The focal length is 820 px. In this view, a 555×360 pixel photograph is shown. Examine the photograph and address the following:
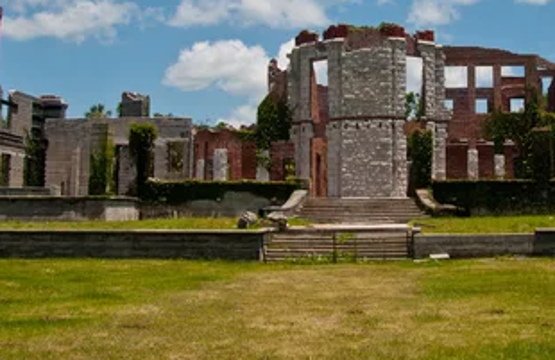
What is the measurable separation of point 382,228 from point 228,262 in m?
3.91

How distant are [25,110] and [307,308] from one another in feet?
133

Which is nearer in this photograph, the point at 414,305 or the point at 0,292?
the point at 414,305

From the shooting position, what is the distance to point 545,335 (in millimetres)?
8052

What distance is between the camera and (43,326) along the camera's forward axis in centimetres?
944

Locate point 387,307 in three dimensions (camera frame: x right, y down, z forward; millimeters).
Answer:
(1394, 1604, 10430)

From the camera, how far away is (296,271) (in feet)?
50.5

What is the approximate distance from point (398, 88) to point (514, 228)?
1892 centimetres

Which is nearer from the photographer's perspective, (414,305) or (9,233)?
(414,305)

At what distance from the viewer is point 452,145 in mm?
39255

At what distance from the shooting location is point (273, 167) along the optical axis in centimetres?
4150

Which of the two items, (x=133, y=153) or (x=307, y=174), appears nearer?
(x=133, y=153)

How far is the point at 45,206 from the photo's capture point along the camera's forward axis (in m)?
29.7

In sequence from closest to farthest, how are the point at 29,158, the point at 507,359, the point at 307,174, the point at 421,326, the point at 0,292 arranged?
the point at 507,359
the point at 421,326
the point at 0,292
the point at 307,174
the point at 29,158

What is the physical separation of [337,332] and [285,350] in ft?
3.30

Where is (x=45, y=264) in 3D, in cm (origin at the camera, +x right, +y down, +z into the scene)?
(-443, 160, 1671)

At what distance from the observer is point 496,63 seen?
43.2 meters

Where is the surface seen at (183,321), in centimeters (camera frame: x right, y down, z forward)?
(-105, 159, 967)

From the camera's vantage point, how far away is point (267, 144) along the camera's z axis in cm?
4201

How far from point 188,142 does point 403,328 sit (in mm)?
37767

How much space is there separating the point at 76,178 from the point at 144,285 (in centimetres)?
3542

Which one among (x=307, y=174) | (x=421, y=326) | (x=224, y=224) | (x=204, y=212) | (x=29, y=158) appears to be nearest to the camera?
(x=421, y=326)

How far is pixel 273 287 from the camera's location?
42.3 ft
